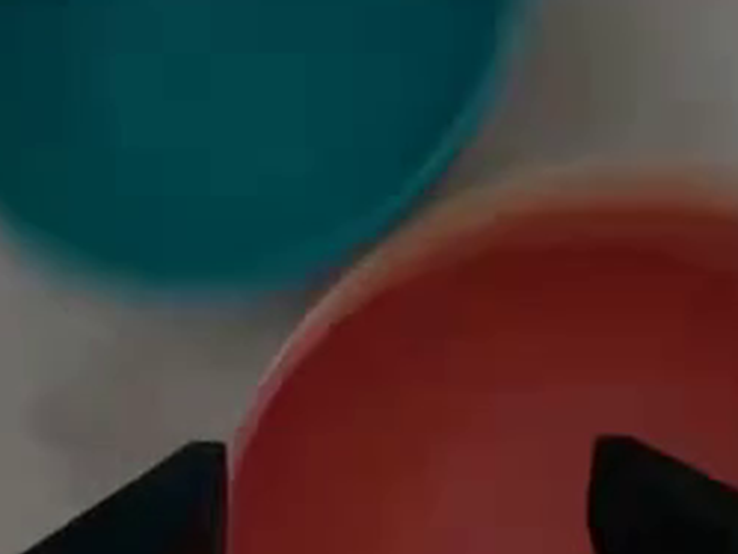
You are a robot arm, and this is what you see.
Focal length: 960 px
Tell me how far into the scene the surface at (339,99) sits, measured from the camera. The camera is 267 millimeters from the surface at (339,99).
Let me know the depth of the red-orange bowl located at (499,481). Close to 239 millimeters.
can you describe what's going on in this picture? a dim, blurry close-up shows a red-orange bowl at the lower right and a round teal one at the upper left, both cut off by the frame. they're on a pale greyish surface. two dark gripper fingers poke in from the bottom.
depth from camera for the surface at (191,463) The depth is 96 millimeters.
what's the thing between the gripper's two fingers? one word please bowl
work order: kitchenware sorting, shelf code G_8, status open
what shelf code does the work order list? shelf code G_8
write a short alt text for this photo a blurry view of a red-orange bowl and a teal bowl on a pale surface, with dark gripper fingers at the bottom.
